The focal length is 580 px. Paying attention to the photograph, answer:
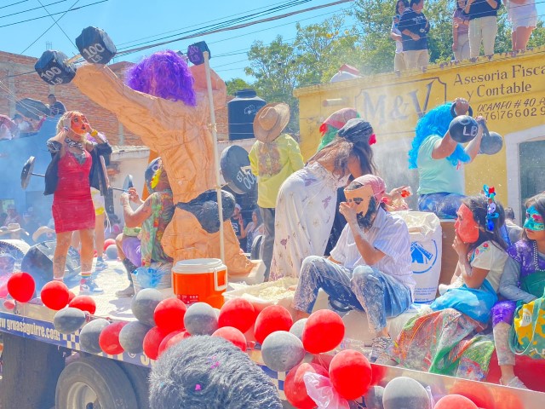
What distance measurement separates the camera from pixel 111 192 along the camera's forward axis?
16.2 meters

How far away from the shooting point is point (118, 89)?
4.00 metres

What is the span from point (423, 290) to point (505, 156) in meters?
5.74

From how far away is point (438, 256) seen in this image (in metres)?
3.72

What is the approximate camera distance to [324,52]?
2391cm

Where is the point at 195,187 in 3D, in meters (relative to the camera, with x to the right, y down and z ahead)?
(-0.58, -0.13, 4.42)

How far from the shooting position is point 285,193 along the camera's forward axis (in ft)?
12.6

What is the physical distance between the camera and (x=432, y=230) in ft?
12.1

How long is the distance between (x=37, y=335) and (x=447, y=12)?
55.5 ft

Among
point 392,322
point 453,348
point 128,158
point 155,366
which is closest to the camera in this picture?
point 155,366

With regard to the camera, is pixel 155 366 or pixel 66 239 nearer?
pixel 155 366

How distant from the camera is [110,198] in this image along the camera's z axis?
1762 centimetres

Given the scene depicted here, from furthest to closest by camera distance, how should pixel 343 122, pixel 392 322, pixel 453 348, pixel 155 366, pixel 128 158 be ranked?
pixel 128 158 → pixel 343 122 → pixel 392 322 → pixel 453 348 → pixel 155 366

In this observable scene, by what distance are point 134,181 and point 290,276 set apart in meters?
13.2

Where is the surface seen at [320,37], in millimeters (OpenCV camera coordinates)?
(1984, -6865, 24047)

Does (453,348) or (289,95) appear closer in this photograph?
(453,348)

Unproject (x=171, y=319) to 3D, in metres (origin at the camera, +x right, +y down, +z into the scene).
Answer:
(-0.51, 0.58, 2.94)

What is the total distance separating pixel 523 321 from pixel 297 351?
34.8 inches

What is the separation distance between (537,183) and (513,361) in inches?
276

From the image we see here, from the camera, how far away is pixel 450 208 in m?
4.25

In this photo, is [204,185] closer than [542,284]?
No

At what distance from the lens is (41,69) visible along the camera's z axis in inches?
160

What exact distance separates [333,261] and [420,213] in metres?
0.77
